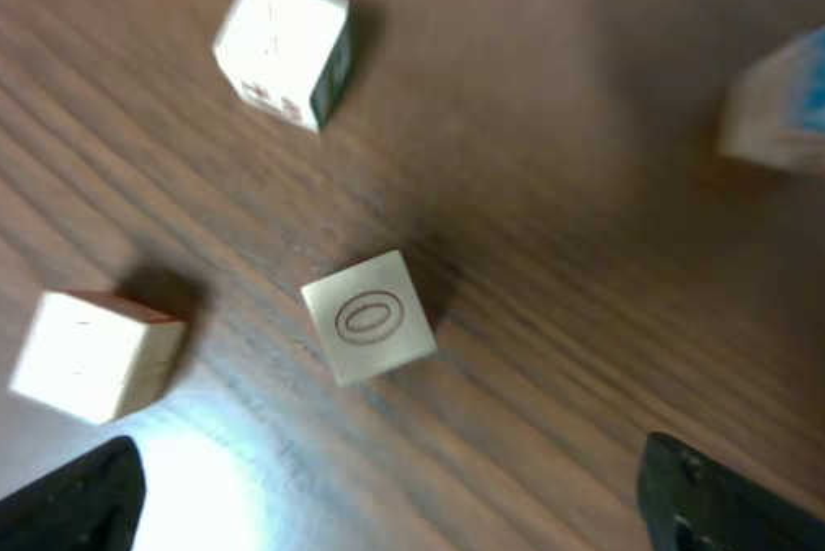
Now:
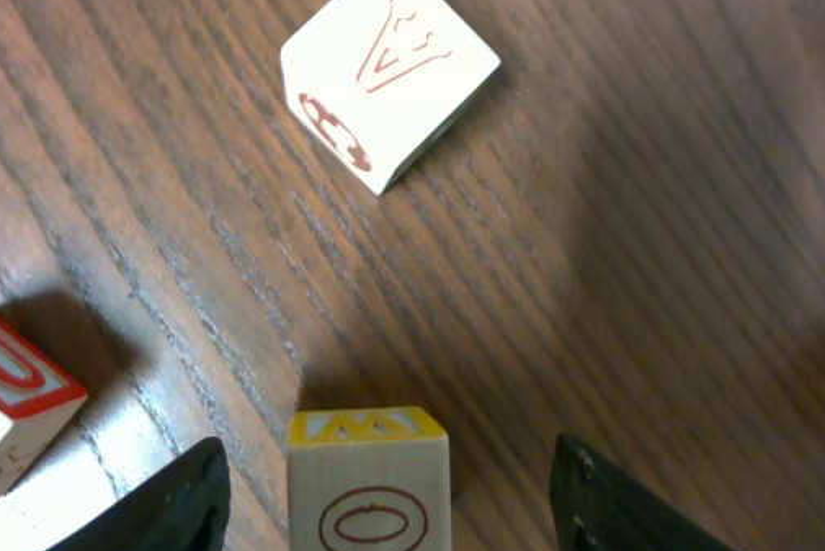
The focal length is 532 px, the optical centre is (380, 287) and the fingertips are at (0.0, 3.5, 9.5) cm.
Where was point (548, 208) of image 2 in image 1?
[439, 97]
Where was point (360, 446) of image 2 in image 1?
[344, 273]
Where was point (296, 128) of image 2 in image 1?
[249, 110]
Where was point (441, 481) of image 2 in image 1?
[400, 277]
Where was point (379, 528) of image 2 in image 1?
[373, 318]
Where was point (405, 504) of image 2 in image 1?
[384, 298]
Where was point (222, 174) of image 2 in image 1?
[215, 155]
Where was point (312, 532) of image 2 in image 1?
[333, 332]
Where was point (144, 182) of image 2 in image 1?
[170, 179]
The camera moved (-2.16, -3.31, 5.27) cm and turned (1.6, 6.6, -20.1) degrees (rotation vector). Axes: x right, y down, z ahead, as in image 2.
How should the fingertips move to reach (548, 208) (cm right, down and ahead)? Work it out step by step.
Match in image 1: (439, 97)
Lens distortion: small
Corrected for the turn = (439, 97) rotated by (-1.6, -6.6, 20.1) degrees = (436, 136)
Parallax in x = 436 − 548 = -112 px
Pixels from centre = 436 − 380 = 56 px
Depth = (focal length × move right − pixels from centre × move ahead) ÷ parallax = (532 × (-2.16) − 56 × 5.27) ÷ (-112) = (-1149.12 − 295.12) ÷ (-112) = -1444.24 ÷ (-112) = 12.9 cm
Right of the camera = (x − centre x) × depth ÷ focal length = (548 − 380) × 12.9 ÷ 532 = 4.1 cm
Down from the camera = (y − centre y) × depth ÷ focal length = (208 − 287) × 12.9 ÷ 532 = -1.9 cm
Offset = (right, down, depth) − fingertips = (4.1, -1.9, 12.9) − (0.0, 3.5, 9.5) = (4.1, -5.4, 3.4) cm
Is that point where the fingertips would close? no
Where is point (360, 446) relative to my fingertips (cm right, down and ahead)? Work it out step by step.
Match in image 1: (344, 273)
Lens distortion: small
Corrected for the turn = (344, 273) rotated by (-1.6, -6.6, 20.1) degrees = (288, 265)
Parallax in y = 265 − 446 = -181 px
Pixels from centre = 265 − 287 = -22 px
Depth = (focal length × move down − pixels from centre × move ahead) ÷ parallax = (532 × (-3.31) − (-22) × 5.27) ÷ (-181) = (-1760.92 − (-115.94)) ÷ (-181) = -1644.98 ÷ (-181) = 9.1 cm
Right of the camera = (x − centre x) × depth ÷ focal length = (360 − 380) × 9.1 ÷ 532 = -0.3 cm
Down from the camera = (y − centre y) × depth ÷ focal length = (446 − 287) × 9.1 ÷ 532 = 2.7 cm
Offset = (right, down, depth) − fingertips = (-0.3, 2.7, 9.1) − (0.0, 3.5, 9.5) = (-0.3, -0.8, -0.4) cm
Is that point where the fingertips would close? yes
